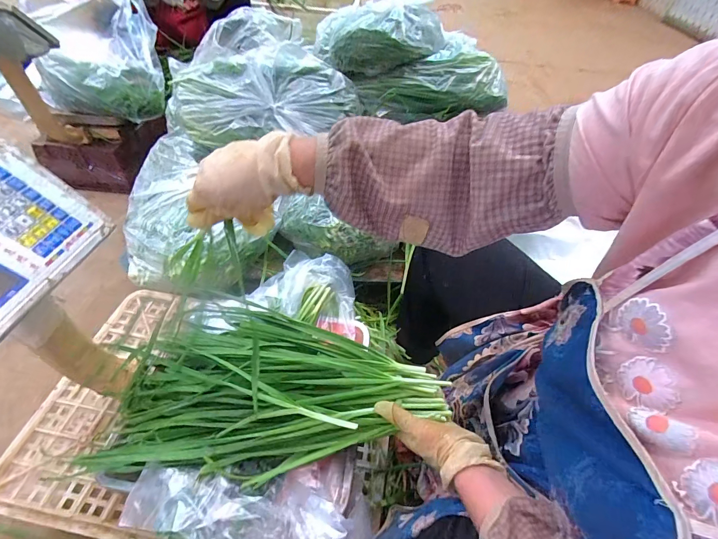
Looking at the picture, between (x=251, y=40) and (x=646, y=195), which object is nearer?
(x=646, y=195)

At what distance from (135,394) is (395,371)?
14.20 inches

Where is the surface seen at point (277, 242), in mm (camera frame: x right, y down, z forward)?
(-197, -64, 825)

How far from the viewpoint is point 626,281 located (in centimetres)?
22.8

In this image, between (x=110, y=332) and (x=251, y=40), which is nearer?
(x=110, y=332)

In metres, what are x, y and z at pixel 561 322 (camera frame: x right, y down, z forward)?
(0.178, 0.047, 0.301)

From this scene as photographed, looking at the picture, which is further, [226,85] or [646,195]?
[226,85]

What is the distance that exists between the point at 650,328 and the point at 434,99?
2.864 feet

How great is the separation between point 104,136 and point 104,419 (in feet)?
3.233

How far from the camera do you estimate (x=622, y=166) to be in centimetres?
22.7

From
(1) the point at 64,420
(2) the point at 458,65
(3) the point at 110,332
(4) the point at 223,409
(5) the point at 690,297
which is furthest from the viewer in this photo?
(2) the point at 458,65

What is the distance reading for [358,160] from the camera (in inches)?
11.61

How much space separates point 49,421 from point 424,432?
60.4 centimetres

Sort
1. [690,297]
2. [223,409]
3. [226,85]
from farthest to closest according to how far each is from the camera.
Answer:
1. [226,85]
2. [223,409]
3. [690,297]

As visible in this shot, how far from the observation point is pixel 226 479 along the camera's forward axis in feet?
1.354

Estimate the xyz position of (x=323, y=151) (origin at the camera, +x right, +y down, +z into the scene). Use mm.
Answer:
(-31, -102, 297)

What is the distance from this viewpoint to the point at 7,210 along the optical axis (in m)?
0.373

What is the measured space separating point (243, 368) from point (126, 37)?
1.176 meters

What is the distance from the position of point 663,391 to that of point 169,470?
497mm

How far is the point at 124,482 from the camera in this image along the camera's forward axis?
435 mm

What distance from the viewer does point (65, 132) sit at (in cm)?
107.5

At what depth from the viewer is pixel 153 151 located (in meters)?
0.920

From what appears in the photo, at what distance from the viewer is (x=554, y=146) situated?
0.848ft
